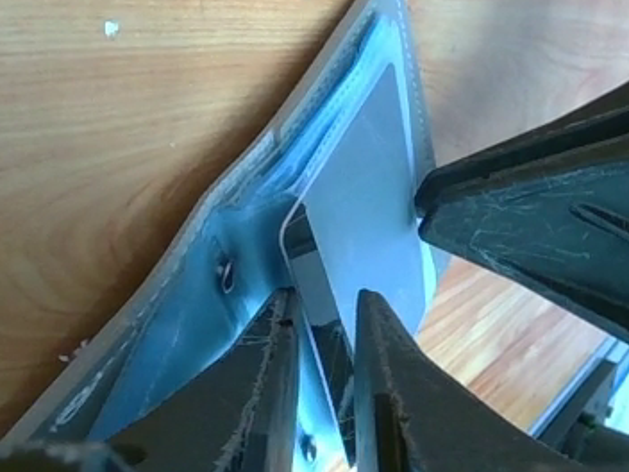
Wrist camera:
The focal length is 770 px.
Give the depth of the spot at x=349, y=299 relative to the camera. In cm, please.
17cm
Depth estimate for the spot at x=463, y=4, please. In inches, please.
8in
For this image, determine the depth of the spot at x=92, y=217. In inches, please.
5in
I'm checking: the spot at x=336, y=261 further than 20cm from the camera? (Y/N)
N
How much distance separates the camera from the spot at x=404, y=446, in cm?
8cm
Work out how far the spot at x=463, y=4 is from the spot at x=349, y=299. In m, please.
0.09m
